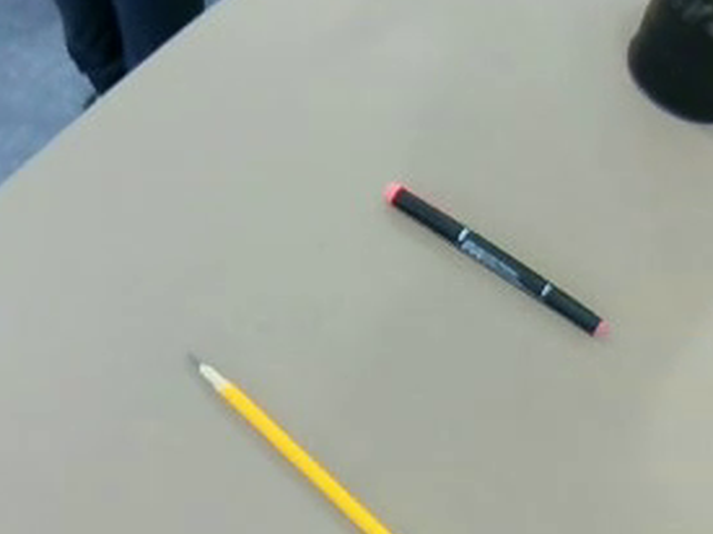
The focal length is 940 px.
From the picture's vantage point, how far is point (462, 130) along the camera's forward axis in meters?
0.541

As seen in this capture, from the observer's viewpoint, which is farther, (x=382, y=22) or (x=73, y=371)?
(x=382, y=22)

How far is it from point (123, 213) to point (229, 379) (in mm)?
115

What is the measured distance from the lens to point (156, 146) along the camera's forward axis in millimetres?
526

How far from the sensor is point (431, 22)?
0.580 m

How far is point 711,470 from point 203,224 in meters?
0.297

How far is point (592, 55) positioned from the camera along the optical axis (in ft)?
1.886

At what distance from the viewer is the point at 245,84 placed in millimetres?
549

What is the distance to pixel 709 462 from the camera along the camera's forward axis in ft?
1.486

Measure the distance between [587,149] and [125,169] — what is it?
0.868 feet

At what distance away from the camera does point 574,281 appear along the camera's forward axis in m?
0.497

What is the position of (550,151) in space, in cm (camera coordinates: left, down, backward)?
(-11.3, -6.8, -53.7)

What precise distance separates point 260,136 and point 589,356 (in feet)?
0.717

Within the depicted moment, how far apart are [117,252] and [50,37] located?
145.0cm

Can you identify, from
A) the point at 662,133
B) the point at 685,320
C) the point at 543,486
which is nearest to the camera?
the point at 543,486

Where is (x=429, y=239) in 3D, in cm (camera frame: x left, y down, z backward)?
(-3.9, -1.5, -50.4)

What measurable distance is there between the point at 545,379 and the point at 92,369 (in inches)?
9.05

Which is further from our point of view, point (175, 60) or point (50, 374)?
point (175, 60)

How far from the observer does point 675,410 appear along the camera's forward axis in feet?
1.527

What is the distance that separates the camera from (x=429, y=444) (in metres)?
0.450

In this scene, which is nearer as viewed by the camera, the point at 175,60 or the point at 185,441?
the point at 185,441

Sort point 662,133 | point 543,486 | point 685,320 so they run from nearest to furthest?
point 543,486, point 685,320, point 662,133

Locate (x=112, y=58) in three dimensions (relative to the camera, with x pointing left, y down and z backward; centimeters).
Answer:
(39.1, -35.0, -148.8)
